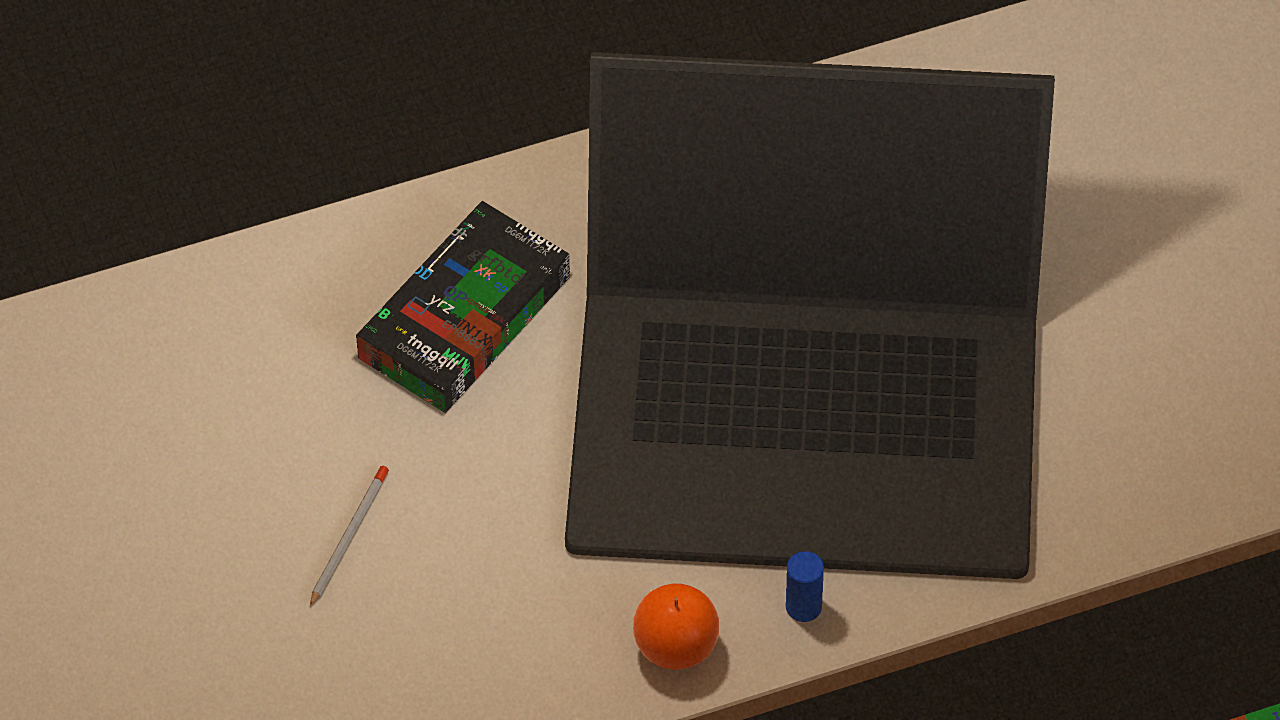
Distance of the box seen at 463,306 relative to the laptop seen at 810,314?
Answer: 0.9 ft
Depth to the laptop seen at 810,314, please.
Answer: 12.6 ft
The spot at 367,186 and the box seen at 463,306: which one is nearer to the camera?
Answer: the box seen at 463,306
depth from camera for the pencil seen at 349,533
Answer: 12.2 ft
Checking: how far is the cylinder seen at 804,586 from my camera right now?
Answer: 12.0 ft
